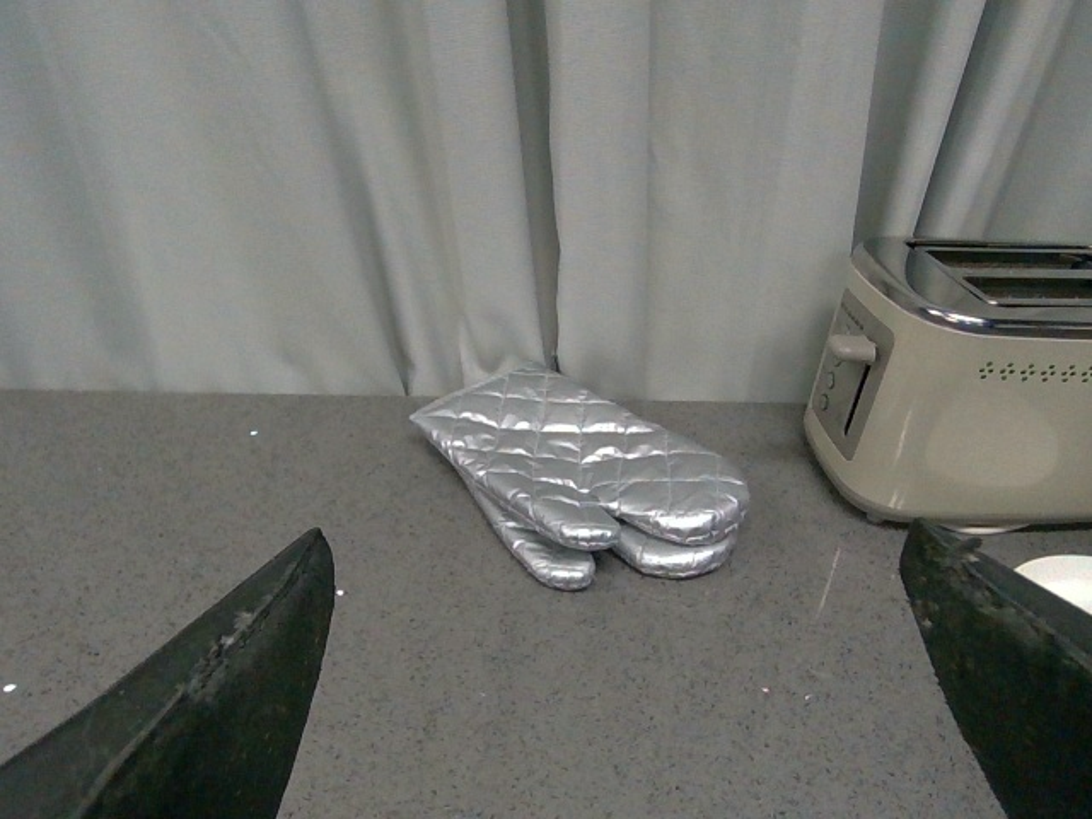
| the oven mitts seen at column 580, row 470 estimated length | 28.2 cm. |
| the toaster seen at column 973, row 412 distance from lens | 46.4 cm. |
